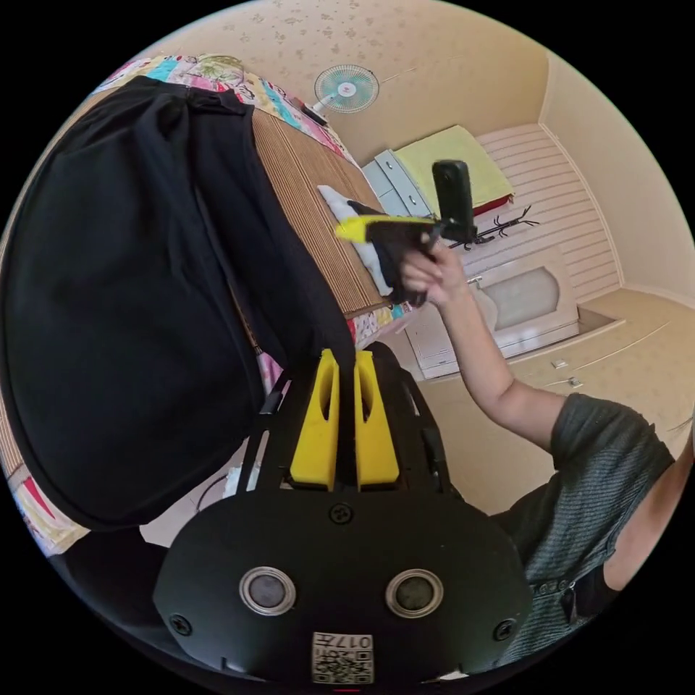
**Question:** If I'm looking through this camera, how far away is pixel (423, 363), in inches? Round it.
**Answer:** 108 in

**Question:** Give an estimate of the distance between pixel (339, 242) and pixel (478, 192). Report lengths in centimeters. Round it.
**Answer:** 207 cm

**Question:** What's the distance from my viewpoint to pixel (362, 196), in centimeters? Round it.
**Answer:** 80 cm

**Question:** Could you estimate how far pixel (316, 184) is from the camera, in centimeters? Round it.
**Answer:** 51 cm

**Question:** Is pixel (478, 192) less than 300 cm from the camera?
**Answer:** yes

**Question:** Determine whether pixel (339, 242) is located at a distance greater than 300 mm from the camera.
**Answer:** yes

